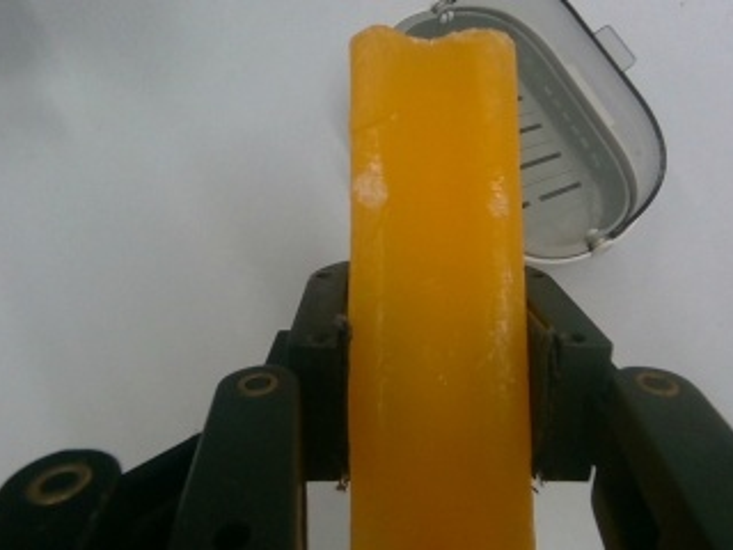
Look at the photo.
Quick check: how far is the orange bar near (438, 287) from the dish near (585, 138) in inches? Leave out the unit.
6.4
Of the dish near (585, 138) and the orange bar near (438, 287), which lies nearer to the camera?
orange bar
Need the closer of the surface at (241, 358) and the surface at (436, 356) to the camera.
surface at (436, 356)
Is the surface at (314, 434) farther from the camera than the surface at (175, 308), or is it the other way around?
surface at (175, 308)
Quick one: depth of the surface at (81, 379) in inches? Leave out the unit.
8.8
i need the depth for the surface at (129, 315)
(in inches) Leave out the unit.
9.1
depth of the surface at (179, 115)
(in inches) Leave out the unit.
10.2
